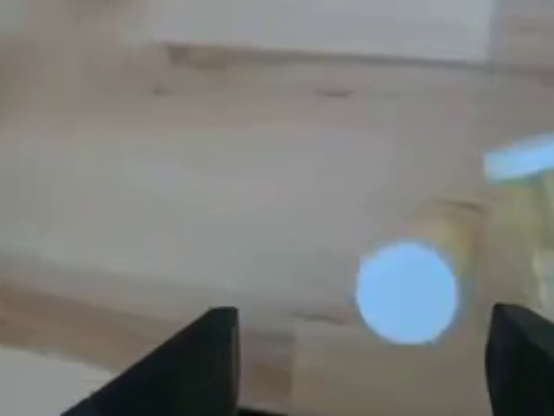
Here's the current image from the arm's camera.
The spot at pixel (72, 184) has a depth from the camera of 28.7 cm.
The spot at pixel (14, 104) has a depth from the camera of 29.0 cm.
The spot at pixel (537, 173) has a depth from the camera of 22.5 cm.
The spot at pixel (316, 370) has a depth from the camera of 26.4 cm.
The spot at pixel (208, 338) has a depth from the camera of 9.2 cm.
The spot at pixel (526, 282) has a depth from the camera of 23.2 cm.
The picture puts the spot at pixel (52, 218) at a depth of 29.3 cm.
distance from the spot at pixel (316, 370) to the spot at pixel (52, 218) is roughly 12.1 cm
